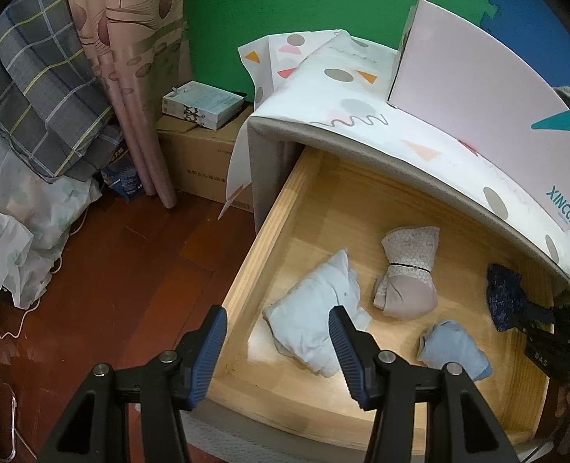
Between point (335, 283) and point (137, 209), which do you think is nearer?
point (335, 283)

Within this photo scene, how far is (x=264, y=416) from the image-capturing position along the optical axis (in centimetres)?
11.2

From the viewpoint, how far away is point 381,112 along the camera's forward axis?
168mm

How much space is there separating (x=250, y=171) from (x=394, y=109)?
14.0 cm

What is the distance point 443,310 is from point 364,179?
0.19 meters

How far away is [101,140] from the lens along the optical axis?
0.43 metres

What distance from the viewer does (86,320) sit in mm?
449

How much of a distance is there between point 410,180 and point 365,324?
0.13 m

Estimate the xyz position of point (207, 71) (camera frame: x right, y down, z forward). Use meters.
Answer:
(-0.194, -0.420, 0.497)

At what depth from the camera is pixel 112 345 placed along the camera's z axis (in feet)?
1.42

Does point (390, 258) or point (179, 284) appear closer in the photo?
point (390, 258)

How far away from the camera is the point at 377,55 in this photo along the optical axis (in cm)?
26.7

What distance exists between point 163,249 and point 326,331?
0.53m

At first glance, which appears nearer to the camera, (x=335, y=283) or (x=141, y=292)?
(x=335, y=283)

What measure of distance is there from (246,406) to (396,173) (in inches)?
6.86

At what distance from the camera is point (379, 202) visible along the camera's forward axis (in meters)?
0.29

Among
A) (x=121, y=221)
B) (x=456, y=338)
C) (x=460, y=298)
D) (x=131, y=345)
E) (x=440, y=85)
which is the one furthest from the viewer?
(x=121, y=221)

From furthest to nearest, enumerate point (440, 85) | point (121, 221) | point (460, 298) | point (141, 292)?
point (121, 221)
point (141, 292)
point (460, 298)
point (440, 85)

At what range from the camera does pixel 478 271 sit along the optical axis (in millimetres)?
250

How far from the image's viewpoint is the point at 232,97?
519 millimetres

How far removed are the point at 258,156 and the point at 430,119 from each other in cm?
15.7

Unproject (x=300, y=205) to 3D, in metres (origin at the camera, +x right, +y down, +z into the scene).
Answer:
(0.016, -0.026, 0.246)

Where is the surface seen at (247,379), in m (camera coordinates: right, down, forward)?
(-0.033, 0.130, 0.182)
